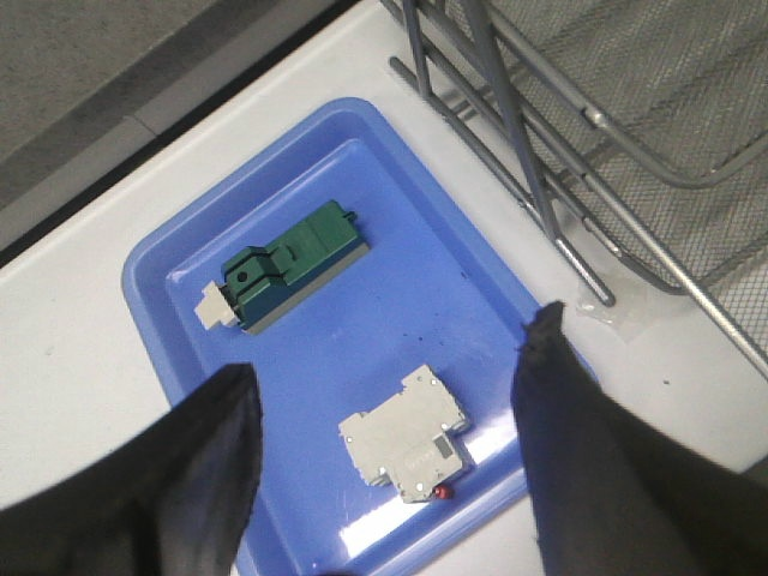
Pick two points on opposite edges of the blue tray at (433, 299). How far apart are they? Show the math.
Real size ≈ 32.9 cm
Opposite edges: (207, 193), (461, 537)
Apparent size = √((461 − 207)² + (537 − 193)²) = 428 px
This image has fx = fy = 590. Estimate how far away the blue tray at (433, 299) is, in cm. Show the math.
Distance from the camera = focal length × real size ÷ apparent size = 590 × 32.9 ÷ 428 = 45.4 cm
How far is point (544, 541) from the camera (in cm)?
10.6
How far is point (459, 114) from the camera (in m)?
0.49
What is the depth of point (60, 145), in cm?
51.4
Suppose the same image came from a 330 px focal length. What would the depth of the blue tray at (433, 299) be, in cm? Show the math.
Distance from the camera = focal length × real size ÷ apparent size = 330 × 32.9 ÷ 428 = 25.4 cm
